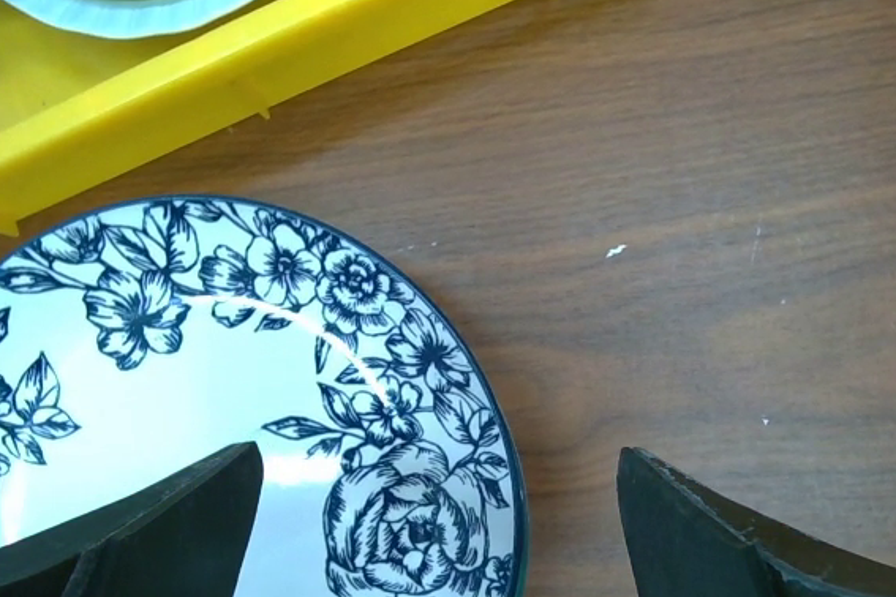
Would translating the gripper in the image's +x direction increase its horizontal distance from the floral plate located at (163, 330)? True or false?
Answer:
true
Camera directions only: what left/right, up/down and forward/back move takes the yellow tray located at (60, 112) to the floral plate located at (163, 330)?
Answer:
right by 0.030 m, down by 0.073 m and forward by 0.011 m
